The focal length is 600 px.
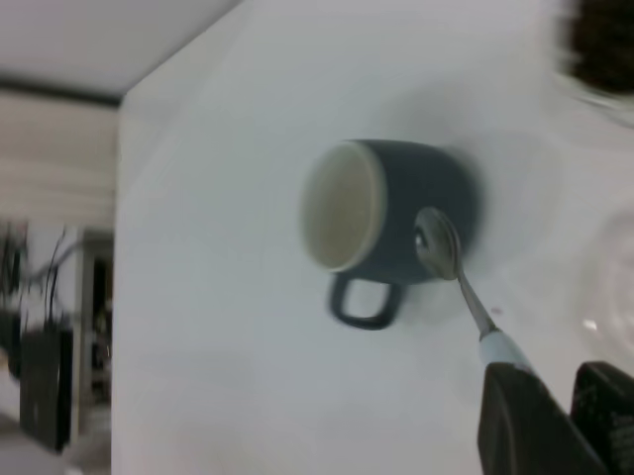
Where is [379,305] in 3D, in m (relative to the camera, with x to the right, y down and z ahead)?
(0.050, 0.046, 0.439)

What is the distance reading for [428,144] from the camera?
1.357ft

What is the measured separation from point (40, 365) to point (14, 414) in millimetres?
357

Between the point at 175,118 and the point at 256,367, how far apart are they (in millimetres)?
344

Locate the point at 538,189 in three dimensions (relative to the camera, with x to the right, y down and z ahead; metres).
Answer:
(0.129, -0.030, 0.346)

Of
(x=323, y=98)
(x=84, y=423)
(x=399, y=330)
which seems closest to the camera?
(x=399, y=330)

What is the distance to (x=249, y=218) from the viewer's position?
1.945 ft

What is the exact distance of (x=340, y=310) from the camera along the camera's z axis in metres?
0.376

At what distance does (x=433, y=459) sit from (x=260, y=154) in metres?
0.324

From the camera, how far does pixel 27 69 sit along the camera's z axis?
813 mm

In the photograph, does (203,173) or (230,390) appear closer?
(230,390)

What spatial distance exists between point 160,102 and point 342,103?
37.3cm

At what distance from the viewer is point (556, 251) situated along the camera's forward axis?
0.334m

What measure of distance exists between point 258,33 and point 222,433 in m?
0.405

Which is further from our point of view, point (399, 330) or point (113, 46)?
point (113, 46)

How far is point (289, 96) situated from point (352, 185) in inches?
8.73

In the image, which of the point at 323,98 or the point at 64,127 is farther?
the point at 64,127

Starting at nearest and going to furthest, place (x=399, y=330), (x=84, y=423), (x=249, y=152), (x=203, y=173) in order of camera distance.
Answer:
1. (x=399, y=330)
2. (x=249, y=152)
3. (x=203, y=173)
4. (x=84, y=423)

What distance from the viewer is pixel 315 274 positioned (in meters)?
0.504

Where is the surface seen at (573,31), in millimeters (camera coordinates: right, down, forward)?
(111, -90, 258)

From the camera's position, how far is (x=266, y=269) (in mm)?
563

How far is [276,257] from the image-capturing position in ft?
1.808

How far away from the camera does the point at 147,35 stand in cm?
71.6
